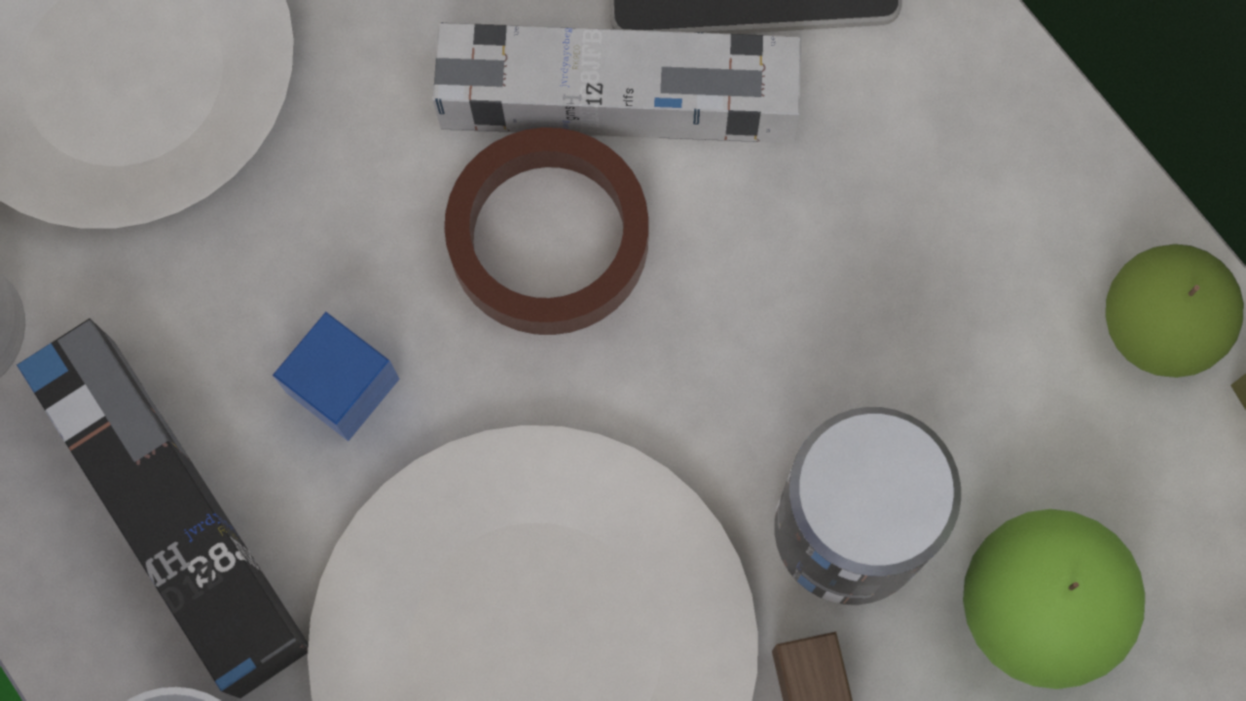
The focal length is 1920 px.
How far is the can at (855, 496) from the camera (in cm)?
82.0
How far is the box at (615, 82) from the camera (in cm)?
94.7
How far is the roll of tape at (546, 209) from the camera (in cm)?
96.9
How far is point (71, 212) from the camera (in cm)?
95.1
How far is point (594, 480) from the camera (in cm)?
92.3
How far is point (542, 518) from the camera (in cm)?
92.6
